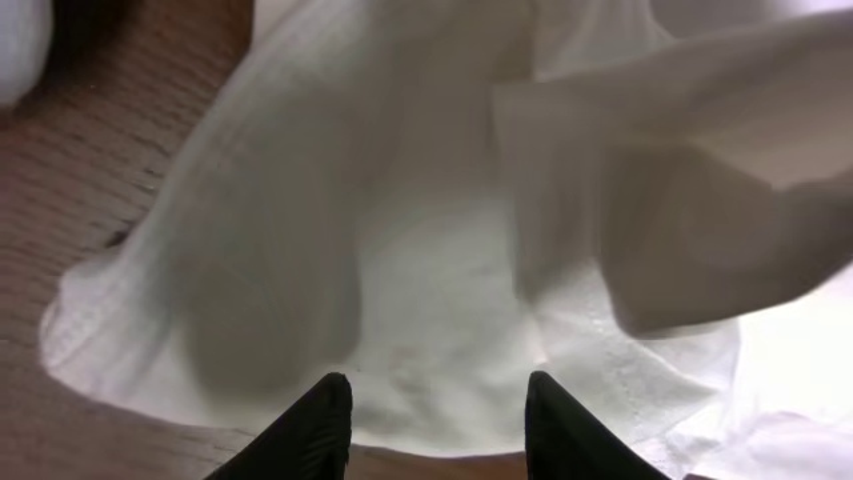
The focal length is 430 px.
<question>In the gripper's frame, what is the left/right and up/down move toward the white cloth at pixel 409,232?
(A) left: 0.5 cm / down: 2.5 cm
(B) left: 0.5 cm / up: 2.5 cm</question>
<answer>(B)</answer>
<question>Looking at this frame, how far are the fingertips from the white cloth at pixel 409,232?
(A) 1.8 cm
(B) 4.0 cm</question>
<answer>(B)</answer>
